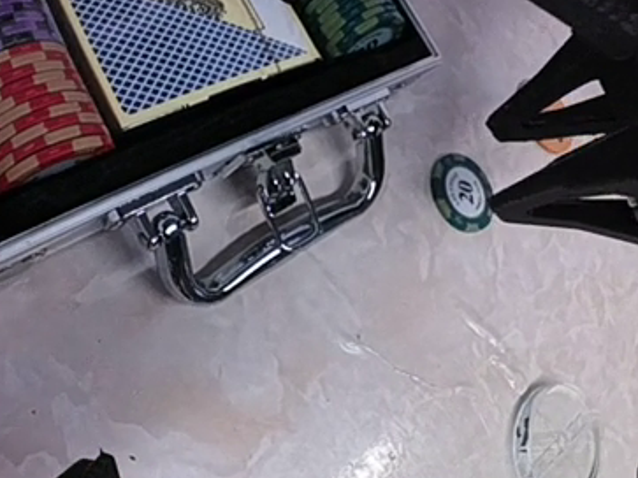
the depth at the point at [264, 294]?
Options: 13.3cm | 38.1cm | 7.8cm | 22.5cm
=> 22.5cm
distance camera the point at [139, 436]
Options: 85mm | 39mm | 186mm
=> 186mm
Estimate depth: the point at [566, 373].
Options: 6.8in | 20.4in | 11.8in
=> 11.8in
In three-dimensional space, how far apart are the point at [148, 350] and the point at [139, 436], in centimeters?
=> 2.8cm
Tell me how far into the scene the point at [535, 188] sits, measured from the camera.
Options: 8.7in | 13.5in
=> 8.7in
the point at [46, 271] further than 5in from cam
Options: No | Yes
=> Yes
